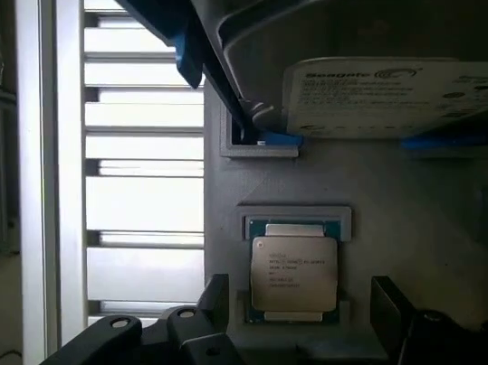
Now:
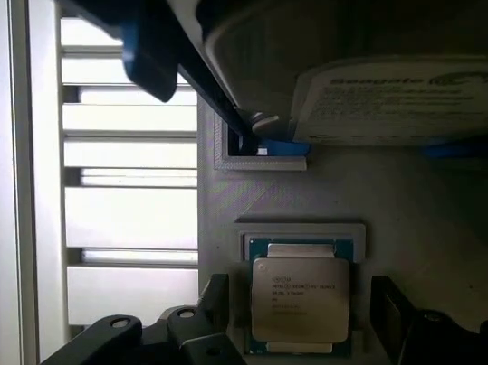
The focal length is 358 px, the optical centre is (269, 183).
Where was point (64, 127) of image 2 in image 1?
[86, 123]
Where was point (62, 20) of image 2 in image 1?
[86, 30]
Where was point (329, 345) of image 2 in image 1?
[319, 314]
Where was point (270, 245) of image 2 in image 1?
[267, 225]
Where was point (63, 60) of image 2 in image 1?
[86, 64]
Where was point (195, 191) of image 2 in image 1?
[201, 179]
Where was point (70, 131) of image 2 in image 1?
[90, 127]
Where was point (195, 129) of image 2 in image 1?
[201, 125]
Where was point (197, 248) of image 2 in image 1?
[203, 231]
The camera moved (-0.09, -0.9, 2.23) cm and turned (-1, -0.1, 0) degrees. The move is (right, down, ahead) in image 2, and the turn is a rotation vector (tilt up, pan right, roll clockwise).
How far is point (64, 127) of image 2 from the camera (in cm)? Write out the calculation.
In image 1: (86, 123)
Lens distortion: small
Without the rotation = (86, 123) rotated by (1, 0.1, 0) degrees = (86, 117)
Disparity in x = 86 - 64 = 22 px
Pixels from centre = 86 - 269 = -183 px
Depth = (focal length * move right - pixels from centre * move ahead) / disparity = (358 * (-0.09) - (-183) * 2.23) / 22 = (-32.22 - (-408.09)) / 22 = 375.87 / 22 = 17.1 cm
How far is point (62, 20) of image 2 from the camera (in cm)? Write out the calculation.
In image 1: (86, 30)
Lens distortion: small
Without the rotation = (86, 30) rotated by (1, 0.1, 0) degrees = (85, 23)
Disparity in x = 85 - 62 = 23 px
Pixels from centre = 85 - 269 = -184 px
Depth = (focal length * move right - pixels from centre * move ahead) / disparity = (358 * (-0.09) - (-184) * 2.23) / 23 = (-32.22 - (-410.32)) / 23 = 378.1 / 23 = 16.4 cm
